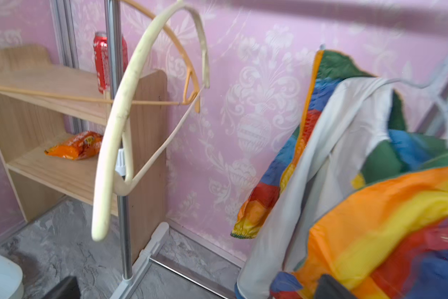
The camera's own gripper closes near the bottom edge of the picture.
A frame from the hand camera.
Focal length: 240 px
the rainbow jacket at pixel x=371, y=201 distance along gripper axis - 98 millimetres
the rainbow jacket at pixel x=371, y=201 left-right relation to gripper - right
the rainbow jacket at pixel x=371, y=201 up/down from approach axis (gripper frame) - down by 34 millimetres
